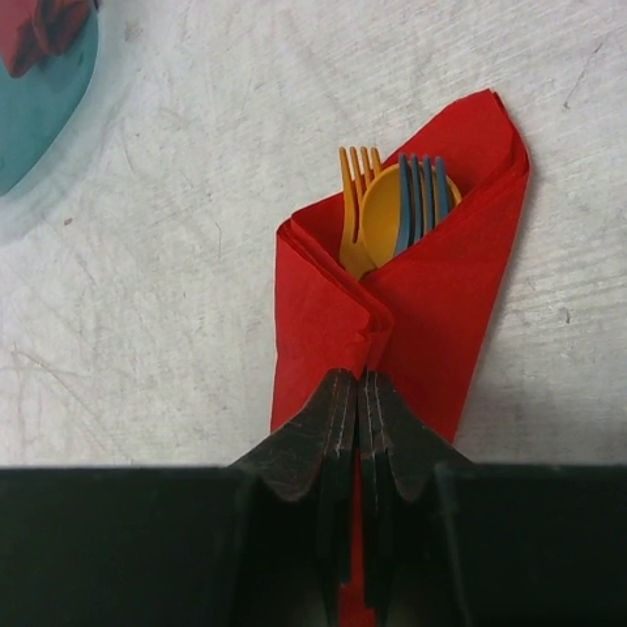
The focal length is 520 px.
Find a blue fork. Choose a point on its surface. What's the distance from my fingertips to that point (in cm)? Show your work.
Where the fingertips would meet: at (349, 376), depth: about 14.9 cm
Blue fork: at (423, 188), depth: about 17.6 cm
Ahead = object depth - fingertip depth = 17.6 - 14.9 = 2.7 cm
Right of the fingertips: about 2.5 cm
Down from the fingertips: about -6.1 cm
Straight-line distance = sqrt(ahead^2 + right^2 + down^2) = sqrt(2.7^2 + 2.5^2 + (-6.1)^2) = 7.1 cm
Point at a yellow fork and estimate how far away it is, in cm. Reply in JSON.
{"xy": [354, 257], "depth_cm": 19.1}
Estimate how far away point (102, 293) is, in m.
0.322
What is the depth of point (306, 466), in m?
0.078
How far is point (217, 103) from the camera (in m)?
0.264
